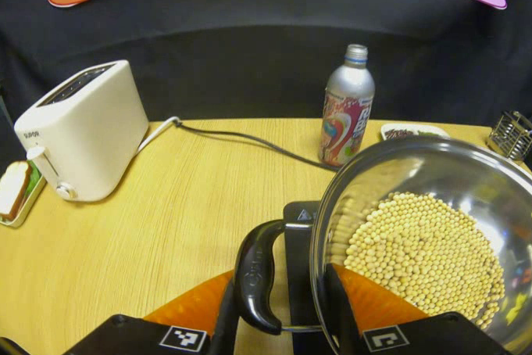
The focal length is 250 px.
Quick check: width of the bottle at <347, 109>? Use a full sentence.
The width across the bottle at <347, 109> works out to 5.7 cm.
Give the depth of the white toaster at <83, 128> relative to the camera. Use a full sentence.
The white toaster at <83, 128> lies at roughly 21.3 cm from the camera.
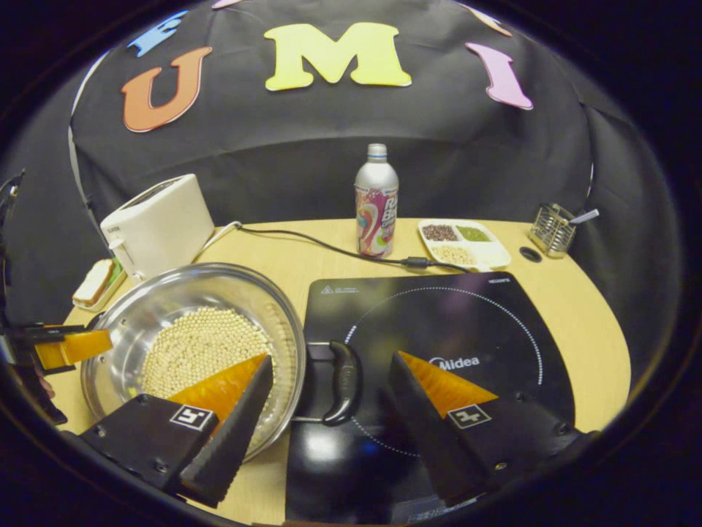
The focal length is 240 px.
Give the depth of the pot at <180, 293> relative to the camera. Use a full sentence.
The pot at <180, 293> lies at roughly 26.0 cm from the camera.
